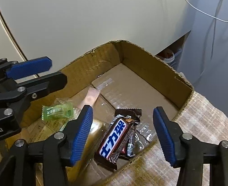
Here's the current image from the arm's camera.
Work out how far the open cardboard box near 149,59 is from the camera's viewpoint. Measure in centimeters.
About 21.4 cm.
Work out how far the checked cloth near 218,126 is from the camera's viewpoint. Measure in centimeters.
About 18.3 cm.
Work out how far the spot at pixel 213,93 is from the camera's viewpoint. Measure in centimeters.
About 63.0 cm.
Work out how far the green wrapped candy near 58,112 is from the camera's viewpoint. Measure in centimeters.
About 17.9 cm.
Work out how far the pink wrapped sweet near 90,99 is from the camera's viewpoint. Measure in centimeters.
About 24.5 cm.
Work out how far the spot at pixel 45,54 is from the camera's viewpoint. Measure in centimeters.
About 23.2 cm.
